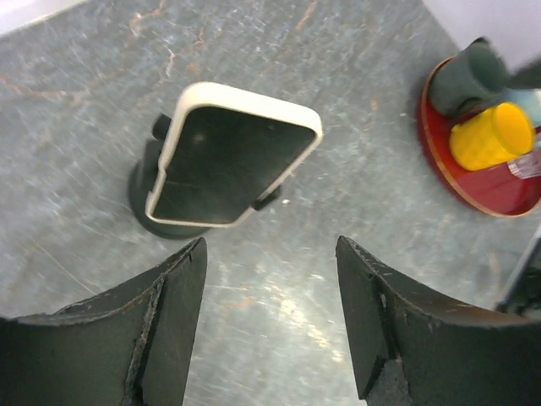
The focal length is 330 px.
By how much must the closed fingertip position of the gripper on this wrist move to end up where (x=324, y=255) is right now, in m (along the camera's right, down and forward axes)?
(0.066, 0.050, 0.291)

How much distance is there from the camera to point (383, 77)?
550 mm

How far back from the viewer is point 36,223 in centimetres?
33.6

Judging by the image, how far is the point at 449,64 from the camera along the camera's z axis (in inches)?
20.82

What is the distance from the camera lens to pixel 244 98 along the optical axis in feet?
0.495

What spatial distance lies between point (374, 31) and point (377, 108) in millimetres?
148

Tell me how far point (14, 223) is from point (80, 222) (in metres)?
0.059

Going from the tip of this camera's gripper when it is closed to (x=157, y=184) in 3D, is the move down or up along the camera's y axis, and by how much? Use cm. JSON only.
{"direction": "up", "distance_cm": 3.1}

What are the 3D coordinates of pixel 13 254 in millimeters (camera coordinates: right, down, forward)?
(-259, 49, 324)

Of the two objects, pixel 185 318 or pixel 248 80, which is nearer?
pixel 185 318

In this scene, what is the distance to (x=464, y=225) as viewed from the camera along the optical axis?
0.539 metres

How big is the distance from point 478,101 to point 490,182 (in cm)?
15.8

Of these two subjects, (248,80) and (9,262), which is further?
(248,80)

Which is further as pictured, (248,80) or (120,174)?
(248,80)

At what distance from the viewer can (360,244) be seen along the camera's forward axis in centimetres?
46.3

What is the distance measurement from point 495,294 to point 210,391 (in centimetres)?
46.4

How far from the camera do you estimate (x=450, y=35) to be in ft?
2.172

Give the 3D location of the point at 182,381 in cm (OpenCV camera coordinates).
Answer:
(-3.2, 6.0, 11.1)

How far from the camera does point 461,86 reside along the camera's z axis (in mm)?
505

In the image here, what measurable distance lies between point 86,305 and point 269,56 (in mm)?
469

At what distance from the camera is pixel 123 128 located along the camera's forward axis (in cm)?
38.7

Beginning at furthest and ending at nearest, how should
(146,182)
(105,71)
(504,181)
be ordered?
1. (504,181)
2. (105,71)
3. (146,182)

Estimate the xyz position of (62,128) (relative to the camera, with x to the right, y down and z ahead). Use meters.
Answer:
(-0.235, -0.083, 0.364)

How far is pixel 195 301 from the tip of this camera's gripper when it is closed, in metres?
0.041

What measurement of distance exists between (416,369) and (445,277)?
0.499m

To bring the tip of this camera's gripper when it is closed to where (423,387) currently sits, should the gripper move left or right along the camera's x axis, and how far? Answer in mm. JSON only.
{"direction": "right", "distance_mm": 32}

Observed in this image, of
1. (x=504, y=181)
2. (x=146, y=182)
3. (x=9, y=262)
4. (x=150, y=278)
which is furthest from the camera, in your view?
(x=504, y=181)
